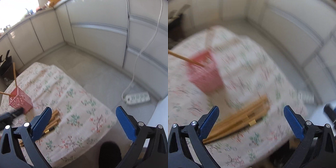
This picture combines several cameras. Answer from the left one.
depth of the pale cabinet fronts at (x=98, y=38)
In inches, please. Somewhere near 24.2 inches.
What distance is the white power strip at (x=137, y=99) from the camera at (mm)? Close to 468 millimeters.
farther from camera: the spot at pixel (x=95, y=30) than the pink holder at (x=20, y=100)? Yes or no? yes
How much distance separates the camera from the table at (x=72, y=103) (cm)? Somewhere near 28.2 centimeters.
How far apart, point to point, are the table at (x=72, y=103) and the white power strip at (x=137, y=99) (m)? 0.462 meters or so.
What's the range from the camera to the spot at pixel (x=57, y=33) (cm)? That's 105.6 centimeters.
